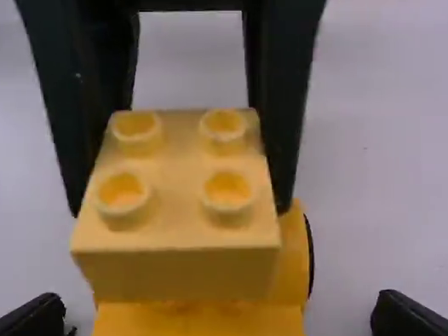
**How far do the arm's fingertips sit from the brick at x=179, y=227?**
approx 5.1 cm

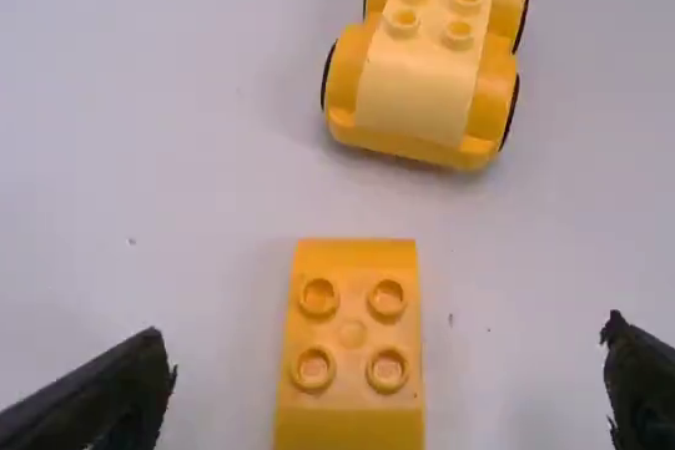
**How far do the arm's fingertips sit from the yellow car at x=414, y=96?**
approx 7.3 cm

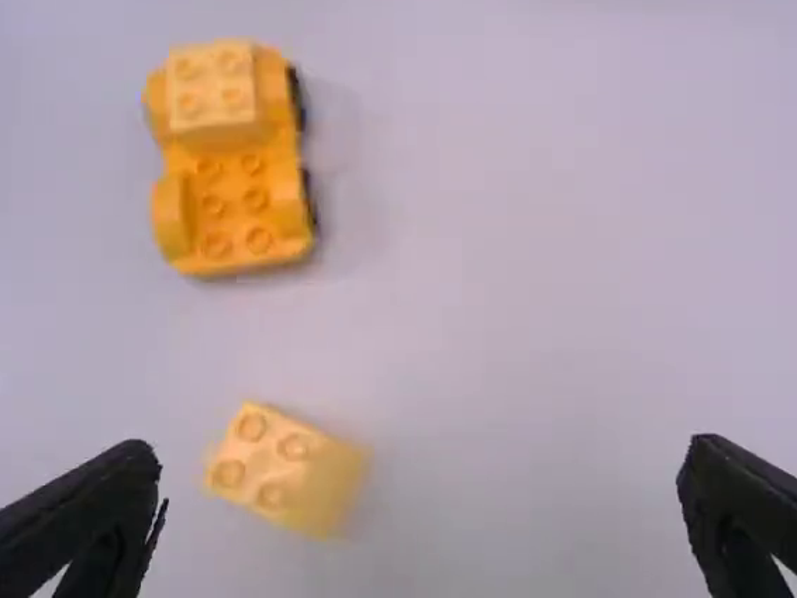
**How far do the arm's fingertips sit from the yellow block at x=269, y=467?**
approx 9.7 cm

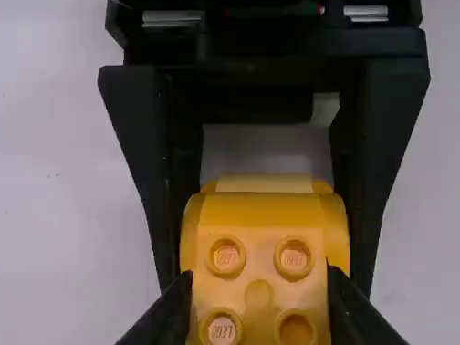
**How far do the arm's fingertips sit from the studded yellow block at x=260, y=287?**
approx 1.2 cm

